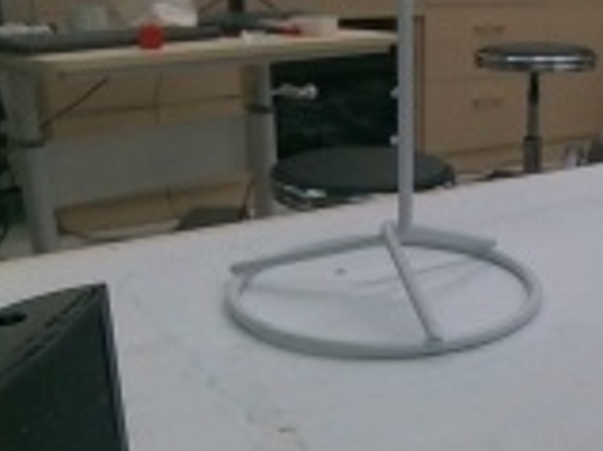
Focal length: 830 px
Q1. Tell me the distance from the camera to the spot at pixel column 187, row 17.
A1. 73.3 inches

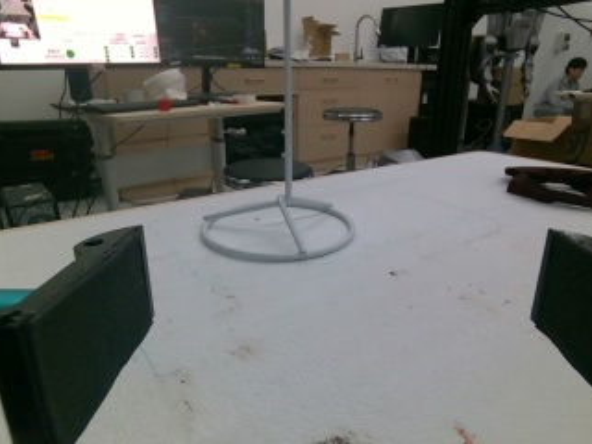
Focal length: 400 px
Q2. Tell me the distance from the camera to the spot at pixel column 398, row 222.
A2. 15.1 inches

